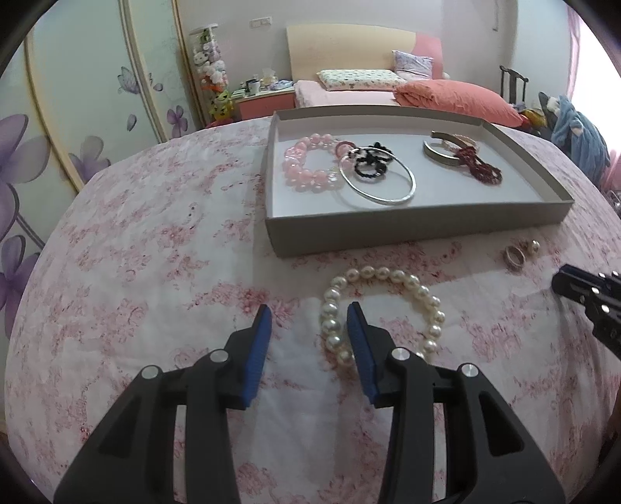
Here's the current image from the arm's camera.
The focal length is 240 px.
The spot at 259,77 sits 64.8 inches from the camera.
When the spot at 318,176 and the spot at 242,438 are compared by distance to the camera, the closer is the spot at 242,438.
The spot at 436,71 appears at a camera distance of 61.5 inches.
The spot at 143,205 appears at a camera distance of 8.6 inches.
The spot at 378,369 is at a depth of 2.8 inches.
